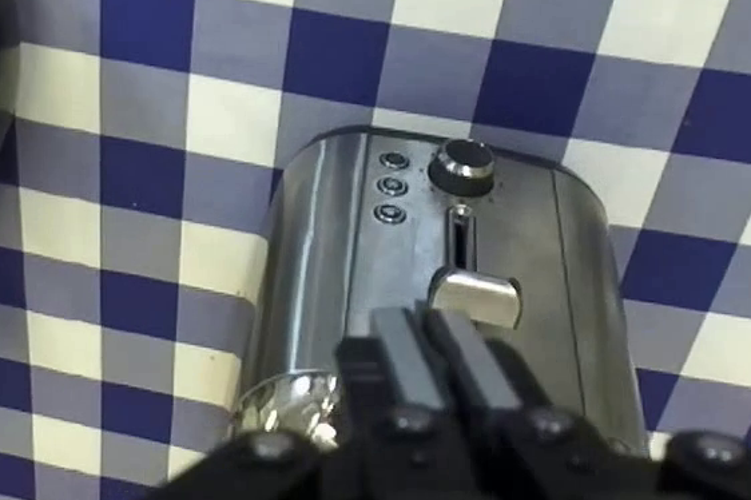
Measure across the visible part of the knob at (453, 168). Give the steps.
Actual span ≈ 2.6 cm
Opposite edges: (428, 168), (493, 168)
Span in the image = 493 − 428 = 65 px
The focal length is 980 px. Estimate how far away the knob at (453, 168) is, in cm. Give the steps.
Distance from the camera = focal length × actual span ÷ span in the image = 980 × 2.6 ÷ 65 = 39.2 cm
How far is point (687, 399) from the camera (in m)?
0.514
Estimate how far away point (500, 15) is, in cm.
42.1
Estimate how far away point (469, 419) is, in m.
0.140
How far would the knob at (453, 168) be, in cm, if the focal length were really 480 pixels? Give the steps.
Distance from the camera = focal length × actual span ÷ span in the image = 480 × 2.6 ÷ 65 = 19.2 cm
